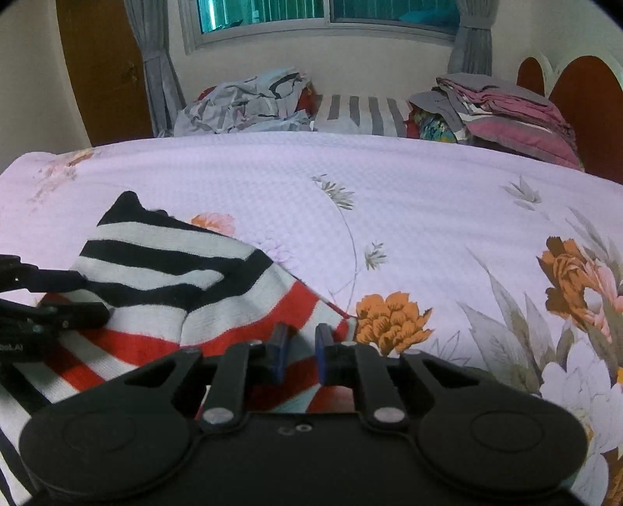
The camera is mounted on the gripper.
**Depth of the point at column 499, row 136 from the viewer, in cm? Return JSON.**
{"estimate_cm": 61}

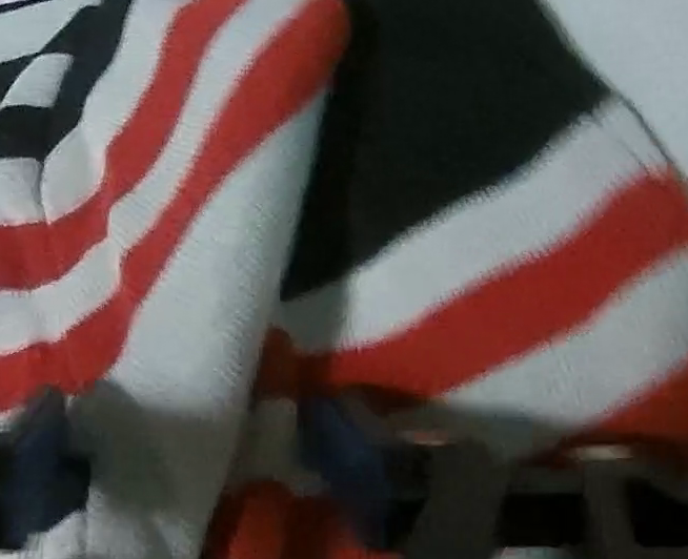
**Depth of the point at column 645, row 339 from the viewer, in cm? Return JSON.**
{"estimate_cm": 13}

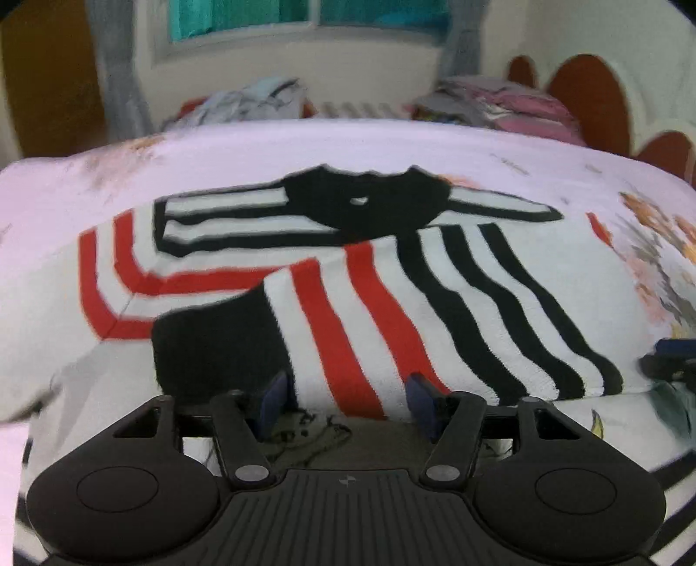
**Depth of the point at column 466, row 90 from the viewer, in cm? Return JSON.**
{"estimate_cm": 99}

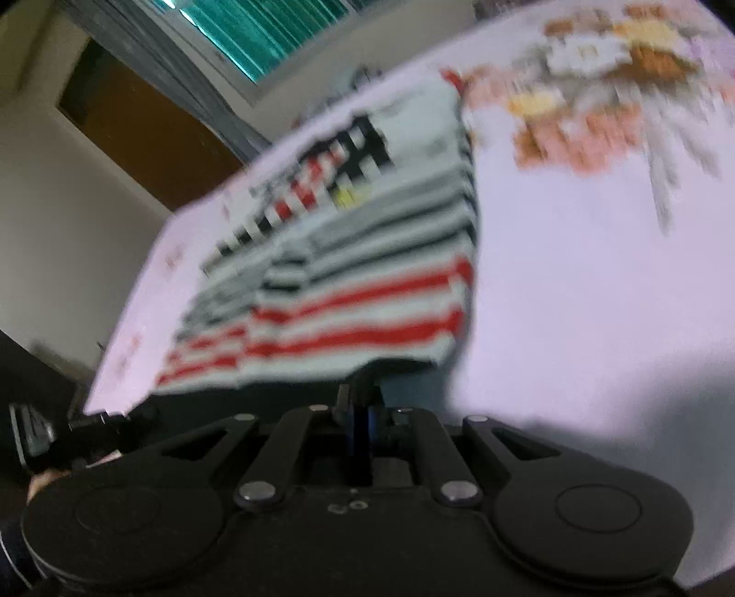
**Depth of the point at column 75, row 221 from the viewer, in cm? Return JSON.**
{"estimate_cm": 185}

